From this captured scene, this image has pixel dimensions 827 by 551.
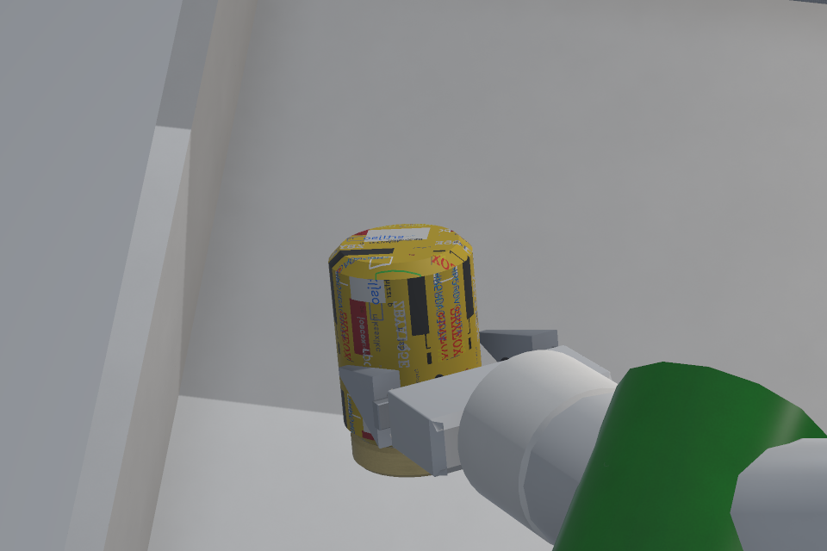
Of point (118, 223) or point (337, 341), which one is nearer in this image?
point (337, 341)

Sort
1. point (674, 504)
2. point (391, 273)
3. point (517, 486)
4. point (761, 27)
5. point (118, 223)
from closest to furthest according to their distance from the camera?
point (674, 504) → point (517, 486) → point (391, 273) → point (761, 27) → point (118, 223)

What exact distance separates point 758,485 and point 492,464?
0.148 meters

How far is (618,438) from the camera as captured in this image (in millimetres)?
1113

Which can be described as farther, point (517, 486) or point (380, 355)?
point (380, 355)

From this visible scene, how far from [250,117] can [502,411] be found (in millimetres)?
537

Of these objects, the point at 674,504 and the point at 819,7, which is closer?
the point at 674,504

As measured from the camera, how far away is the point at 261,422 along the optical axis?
1595 mm

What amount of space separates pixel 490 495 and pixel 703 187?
1.623 ft

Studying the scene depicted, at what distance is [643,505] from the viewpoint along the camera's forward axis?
42.68 inches

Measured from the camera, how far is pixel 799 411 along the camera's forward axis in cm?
110.9

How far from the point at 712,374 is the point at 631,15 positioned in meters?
0.643

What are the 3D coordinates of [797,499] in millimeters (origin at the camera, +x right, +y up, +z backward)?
(148, -86, -1076)

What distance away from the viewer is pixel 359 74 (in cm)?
170.3

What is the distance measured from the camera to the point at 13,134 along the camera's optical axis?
9.150 feet

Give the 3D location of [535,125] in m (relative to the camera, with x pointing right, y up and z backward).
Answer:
(0.073, 0.091, -1.683)

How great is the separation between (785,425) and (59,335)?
1652 millimetres

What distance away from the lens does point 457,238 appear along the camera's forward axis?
1.323m

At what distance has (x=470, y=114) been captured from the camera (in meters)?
1.688

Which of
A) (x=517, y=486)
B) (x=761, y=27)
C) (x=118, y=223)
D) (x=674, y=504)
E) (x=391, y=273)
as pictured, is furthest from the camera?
(x=118, y=223)

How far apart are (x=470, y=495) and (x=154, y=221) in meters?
0.237

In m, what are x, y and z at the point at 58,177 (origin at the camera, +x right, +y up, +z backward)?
(-0.352, 0.097, -2.765)

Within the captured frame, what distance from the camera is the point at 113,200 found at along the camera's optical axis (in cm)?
275.1
